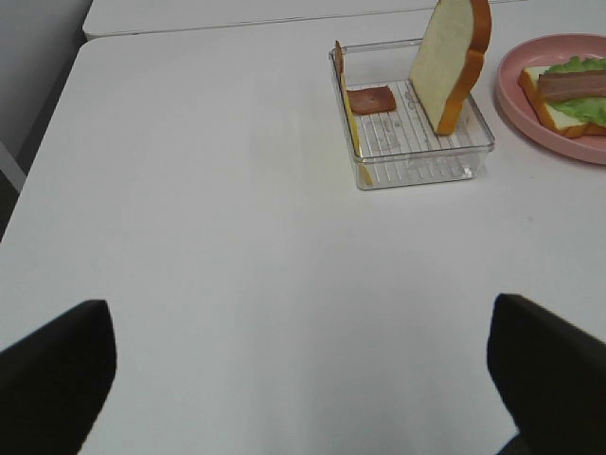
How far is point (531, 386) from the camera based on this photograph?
103 millimetres

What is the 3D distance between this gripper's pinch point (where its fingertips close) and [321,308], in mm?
273

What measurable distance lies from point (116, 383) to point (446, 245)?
0.969 ft

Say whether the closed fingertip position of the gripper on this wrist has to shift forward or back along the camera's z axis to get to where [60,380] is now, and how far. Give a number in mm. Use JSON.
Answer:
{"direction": "back", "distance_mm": 25}

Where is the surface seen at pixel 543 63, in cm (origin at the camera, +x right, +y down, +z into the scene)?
(29.7, -17.6, 57.9)

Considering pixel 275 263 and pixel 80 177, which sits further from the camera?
pixel 80 177

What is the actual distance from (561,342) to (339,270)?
320mm

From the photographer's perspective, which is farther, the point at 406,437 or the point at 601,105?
the point at 601,105

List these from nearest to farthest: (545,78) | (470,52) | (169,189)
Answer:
(470,52)
(169,189)
(545,78)

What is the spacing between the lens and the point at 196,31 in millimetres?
680

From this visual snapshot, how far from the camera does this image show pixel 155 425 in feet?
1.101

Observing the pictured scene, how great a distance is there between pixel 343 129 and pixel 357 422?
31.4 cm

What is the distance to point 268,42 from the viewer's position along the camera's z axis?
0.655 metres

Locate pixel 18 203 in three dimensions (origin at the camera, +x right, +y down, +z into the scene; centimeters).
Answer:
(-28.8, -0.3, 48.0)

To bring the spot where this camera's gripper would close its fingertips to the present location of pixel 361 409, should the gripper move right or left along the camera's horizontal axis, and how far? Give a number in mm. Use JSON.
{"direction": "right", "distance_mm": 43}

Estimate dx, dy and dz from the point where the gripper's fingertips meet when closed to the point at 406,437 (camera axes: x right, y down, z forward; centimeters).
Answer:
(7.2, 12.6, 20.1)

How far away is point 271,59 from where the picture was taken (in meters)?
0.628

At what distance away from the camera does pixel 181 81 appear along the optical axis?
1.979 ft

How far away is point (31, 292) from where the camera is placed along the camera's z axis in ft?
1.349

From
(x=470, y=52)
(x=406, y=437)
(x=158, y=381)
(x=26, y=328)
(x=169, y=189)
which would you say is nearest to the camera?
(x=406, y=437)

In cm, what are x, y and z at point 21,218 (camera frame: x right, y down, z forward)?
(-27.7, 1.2, 46.7)

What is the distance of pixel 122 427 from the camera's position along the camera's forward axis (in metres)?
0.335

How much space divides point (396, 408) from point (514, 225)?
20.7 cm

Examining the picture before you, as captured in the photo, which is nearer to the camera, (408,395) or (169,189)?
(408,395)

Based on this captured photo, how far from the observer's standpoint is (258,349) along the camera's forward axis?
36.8 centimetres

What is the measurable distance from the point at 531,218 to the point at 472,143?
0.100 m

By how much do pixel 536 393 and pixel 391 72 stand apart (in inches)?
20.71
